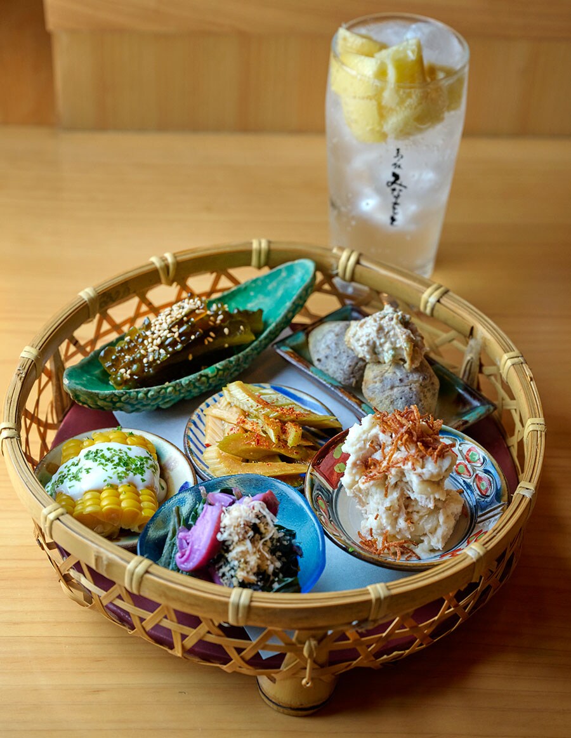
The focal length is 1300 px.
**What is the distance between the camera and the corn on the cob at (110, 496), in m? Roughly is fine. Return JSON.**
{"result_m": 0.60}

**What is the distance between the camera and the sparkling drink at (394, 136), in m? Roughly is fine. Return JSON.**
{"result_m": 0.75}

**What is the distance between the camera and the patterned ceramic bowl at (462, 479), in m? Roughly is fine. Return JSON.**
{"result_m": 0.63}

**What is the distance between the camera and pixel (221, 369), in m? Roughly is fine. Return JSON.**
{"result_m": 0.68}

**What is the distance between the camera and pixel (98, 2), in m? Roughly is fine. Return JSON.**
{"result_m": 0.91}

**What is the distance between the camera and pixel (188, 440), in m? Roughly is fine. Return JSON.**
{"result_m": 0.65}

